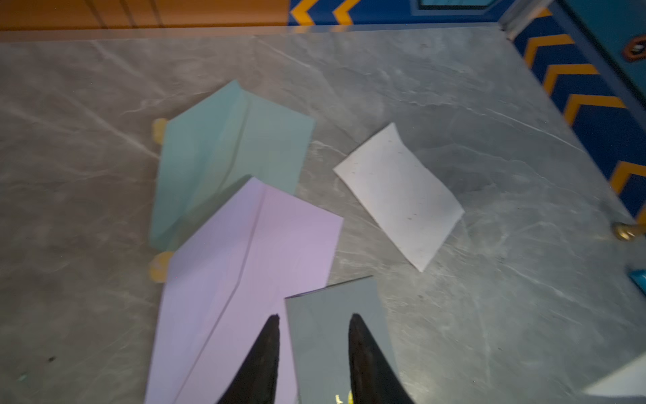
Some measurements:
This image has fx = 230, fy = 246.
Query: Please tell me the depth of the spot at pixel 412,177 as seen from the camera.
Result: 33.6 centimeters
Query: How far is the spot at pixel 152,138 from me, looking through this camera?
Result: 27.3 centimeters
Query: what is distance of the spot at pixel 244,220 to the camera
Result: 26.1 centimeters
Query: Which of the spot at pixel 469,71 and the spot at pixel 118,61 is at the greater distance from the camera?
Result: the spot at pixel 469,71
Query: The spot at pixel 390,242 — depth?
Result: 29.5 centimeters
